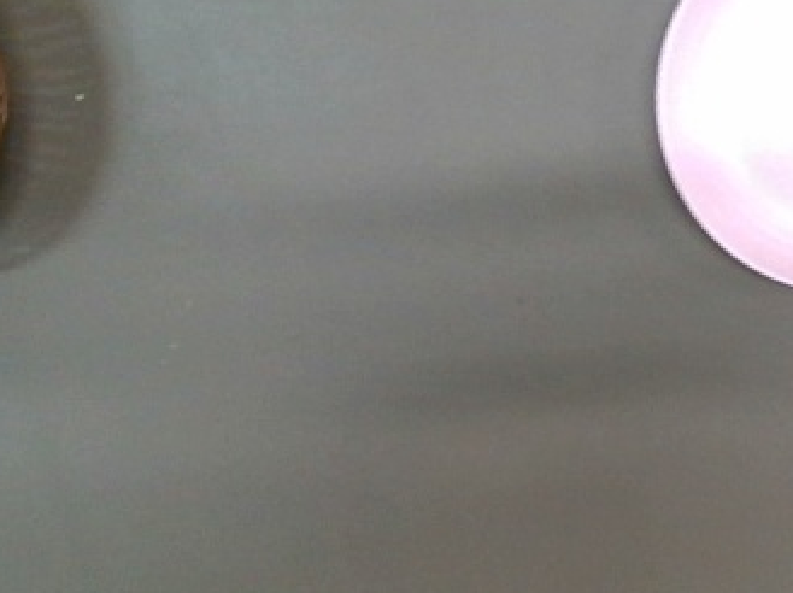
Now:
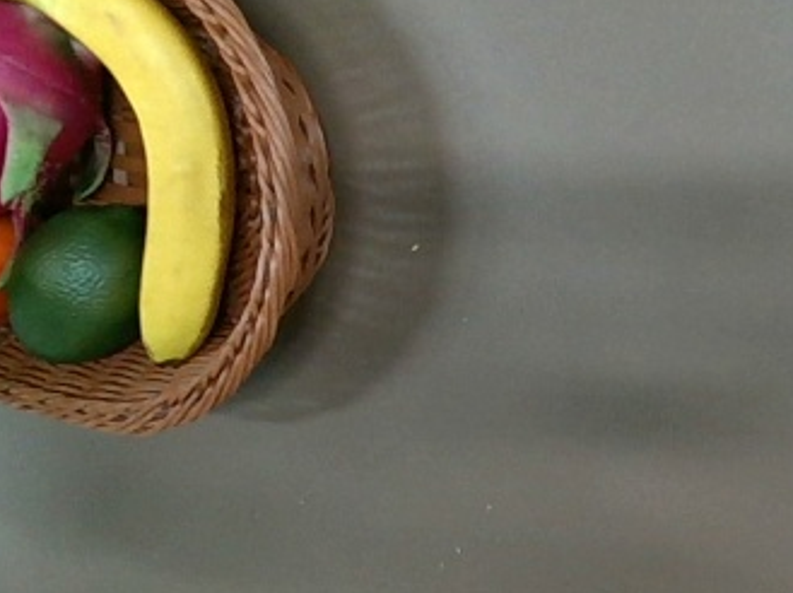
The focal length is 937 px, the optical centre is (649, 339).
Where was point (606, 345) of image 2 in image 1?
[245, 151]
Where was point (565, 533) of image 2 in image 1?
[249, 314]
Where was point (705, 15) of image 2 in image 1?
out of view
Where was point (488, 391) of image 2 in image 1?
[163, 208]
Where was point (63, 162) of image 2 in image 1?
out of view
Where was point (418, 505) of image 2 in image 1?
[130, 317]
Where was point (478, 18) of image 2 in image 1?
out of view
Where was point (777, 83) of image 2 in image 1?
out of view
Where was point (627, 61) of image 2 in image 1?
out of view
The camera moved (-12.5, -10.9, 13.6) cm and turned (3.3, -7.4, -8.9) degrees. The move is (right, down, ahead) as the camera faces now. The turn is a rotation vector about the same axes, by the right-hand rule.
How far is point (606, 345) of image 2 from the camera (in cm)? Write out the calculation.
In image 1: (245, 151)
Lens distortion: small
Corrected for the turn = (245, 151) rotated by (-3.3, 7.4, 8.9) degrees = (412, 166)
Shift in x = 412 - 606 = -194 px
Pixels from centre = 412 - 649 = -237 px
Depth = (focal length · move right - pixels from centre · move ahead) / shift = (937 · (-12.5) - (-237) · 13.6) / (-194) = (-11712.5 - (-3223.2)) / (-194) = -8489.3 / (-194) = 43.8 cm
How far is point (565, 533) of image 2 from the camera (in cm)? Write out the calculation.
In image 1: (249, 314)
Lens distortion: small
Corrected for the turn = (249, 314) rotated by (-3.3, 7.4, 8.9) degrees = (389, 318)
Shift in y = 318 - 533 = -215 px
Pixels from centre = 318 - 339 = -21 px
Depth = (focal length · move down - pixels from centre · move ahead) / shift = (937 · (-10.9) - (-21) · 13.6) / (-215) = (-10213.3 - (-285.6)) / (-215) = -9927.7 / (-215) = 46.2 cm
